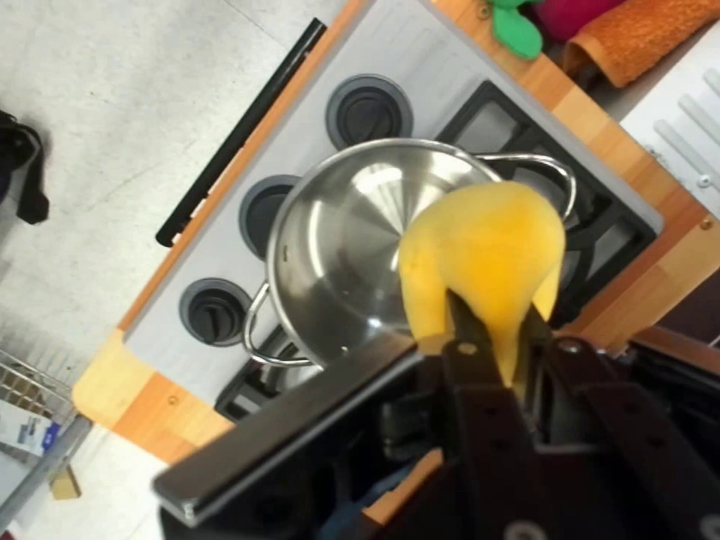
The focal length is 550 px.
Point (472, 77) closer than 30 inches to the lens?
Yep.
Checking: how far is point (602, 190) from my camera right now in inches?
11.8 inches.
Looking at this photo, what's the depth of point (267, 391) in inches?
14.7 inches.
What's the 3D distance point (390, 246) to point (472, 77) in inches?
4.1 inches.
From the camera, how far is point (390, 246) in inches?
11.3 inches.
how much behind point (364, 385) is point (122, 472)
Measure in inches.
47.1 inches.
